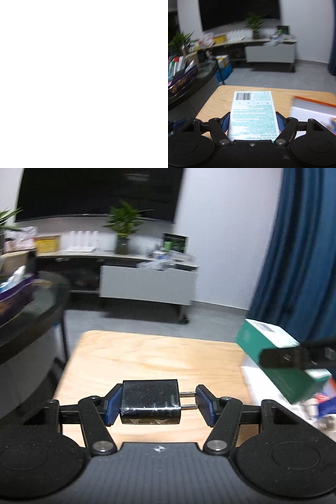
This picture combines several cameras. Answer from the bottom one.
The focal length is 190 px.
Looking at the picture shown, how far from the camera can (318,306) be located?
1021mm

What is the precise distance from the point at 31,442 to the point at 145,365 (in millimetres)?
303

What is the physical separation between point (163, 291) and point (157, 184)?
0.883 metres

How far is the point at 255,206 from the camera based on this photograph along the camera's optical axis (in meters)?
1.305

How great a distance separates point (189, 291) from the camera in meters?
1.240

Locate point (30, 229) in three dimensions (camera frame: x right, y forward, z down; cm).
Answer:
(-102.0, 99.9, -82.3)

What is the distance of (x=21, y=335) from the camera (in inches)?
10.11

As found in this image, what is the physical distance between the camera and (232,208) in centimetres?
132.8

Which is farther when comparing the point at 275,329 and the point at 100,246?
the point at 100,246

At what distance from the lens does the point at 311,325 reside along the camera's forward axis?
1.092 m

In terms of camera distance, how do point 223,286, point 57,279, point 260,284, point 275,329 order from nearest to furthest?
1. point 275,329
2. point 57,279
3. point 260,284
4. point 223,286

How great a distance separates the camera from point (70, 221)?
121.0cm

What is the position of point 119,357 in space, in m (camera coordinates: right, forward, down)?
(-0.092, 0.354, 0.040)

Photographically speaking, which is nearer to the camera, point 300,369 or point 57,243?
point 300,369

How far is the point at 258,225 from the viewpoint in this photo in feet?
4.610

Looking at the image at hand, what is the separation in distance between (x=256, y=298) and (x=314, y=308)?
2.090ft

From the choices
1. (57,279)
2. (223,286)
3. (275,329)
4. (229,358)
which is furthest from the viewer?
(223,286)

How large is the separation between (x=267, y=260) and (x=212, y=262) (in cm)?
50.4

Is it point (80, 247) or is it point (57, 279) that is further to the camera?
point (80, 247)

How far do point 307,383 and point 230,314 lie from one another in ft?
6.052

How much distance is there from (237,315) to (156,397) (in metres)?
1.905

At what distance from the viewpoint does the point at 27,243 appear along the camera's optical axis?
3.261 feet

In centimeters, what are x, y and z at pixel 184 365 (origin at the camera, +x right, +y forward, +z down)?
(3.3, 37.1, 5.7)
